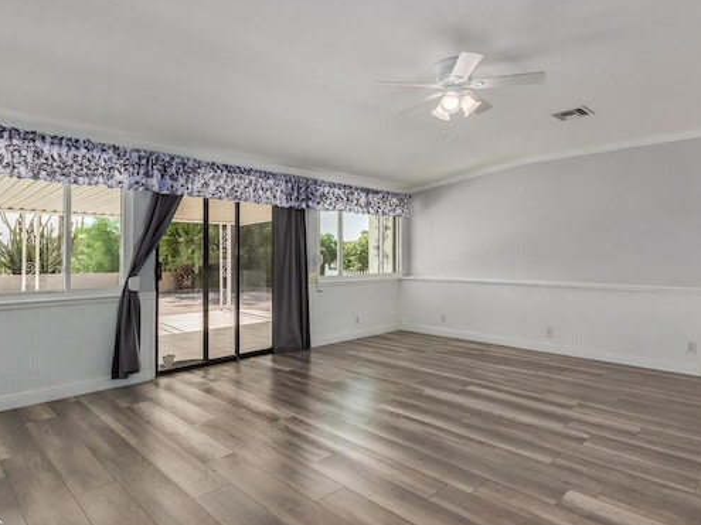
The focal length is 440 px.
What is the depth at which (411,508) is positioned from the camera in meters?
2.21

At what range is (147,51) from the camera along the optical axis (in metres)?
2.96

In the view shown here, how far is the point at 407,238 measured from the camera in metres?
7.38

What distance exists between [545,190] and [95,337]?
5484 mm

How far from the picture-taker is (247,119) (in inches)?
163

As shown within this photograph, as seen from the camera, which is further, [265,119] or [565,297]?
[565,297]

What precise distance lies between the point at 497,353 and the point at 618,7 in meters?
4.00

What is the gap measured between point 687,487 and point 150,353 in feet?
14.5

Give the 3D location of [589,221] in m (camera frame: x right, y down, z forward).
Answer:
(2.97, -0.51, 5.37)

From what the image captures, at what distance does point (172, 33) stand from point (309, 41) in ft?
2.86

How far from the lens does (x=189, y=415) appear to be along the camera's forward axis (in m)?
3.52

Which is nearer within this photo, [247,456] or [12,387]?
[247,456]

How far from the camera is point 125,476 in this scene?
8.44 ft

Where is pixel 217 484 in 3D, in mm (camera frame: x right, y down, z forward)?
(-735, 1226, 2467)

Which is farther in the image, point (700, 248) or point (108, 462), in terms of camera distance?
point (700, 248)

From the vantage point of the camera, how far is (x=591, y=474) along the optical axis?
2.52 meters

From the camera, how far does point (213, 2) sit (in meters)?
2.46

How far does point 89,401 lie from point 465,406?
3.23 m

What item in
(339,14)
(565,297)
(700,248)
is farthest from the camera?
(565,297)

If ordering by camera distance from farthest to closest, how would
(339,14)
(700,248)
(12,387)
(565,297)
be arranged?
1. (565,297)
2. (700,248)
3. (12,387)
4. (339,14)

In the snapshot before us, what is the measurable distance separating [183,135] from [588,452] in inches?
169

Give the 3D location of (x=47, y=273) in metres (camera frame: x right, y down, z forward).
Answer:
(-2.72, 0.10, 3.98)

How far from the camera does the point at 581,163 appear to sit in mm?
5426
